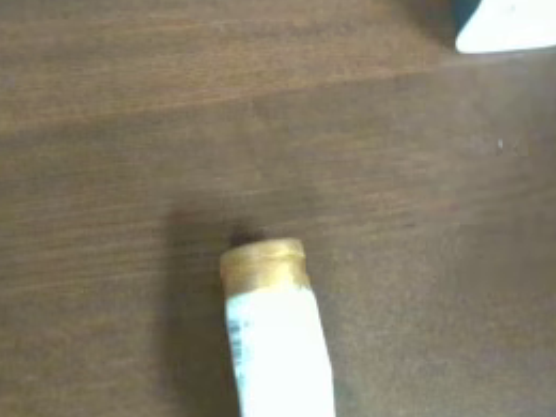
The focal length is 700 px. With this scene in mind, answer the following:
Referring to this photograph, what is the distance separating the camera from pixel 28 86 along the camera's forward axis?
1.372 ft

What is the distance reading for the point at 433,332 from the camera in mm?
443

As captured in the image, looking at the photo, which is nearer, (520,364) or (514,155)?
(520,364)

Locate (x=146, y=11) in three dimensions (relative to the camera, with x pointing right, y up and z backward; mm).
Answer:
(-85, 126, -448)

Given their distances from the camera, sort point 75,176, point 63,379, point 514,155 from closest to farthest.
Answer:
1. point 63,379
2. point 75,176
3. point 514,155

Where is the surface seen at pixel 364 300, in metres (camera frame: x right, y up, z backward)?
(0.051, -0.057, -0.438)

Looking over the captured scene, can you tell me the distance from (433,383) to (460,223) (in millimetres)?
103

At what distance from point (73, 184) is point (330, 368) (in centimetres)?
19.0

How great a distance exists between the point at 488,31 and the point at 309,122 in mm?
124

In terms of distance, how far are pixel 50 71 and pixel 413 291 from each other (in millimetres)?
264

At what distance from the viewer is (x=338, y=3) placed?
48.1 centimetres

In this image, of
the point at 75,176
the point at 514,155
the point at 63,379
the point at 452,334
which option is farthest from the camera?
the point at 514,155

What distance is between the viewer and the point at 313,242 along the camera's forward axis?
43.9 centimetres

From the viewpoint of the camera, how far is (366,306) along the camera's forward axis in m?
0.437

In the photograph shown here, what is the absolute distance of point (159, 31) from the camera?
1.467 feet

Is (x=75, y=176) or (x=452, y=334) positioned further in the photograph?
(x=452, y=334)

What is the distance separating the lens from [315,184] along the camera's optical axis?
44.8cm

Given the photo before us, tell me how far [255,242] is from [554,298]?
193mm

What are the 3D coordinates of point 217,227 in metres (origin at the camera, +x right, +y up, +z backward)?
(-0.038, -0.012, -0.426)

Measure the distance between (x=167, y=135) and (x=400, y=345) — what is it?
192mm

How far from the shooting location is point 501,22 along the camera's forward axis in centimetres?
46.2

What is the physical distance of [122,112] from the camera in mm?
429

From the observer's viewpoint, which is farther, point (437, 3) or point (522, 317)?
point (437, 3)
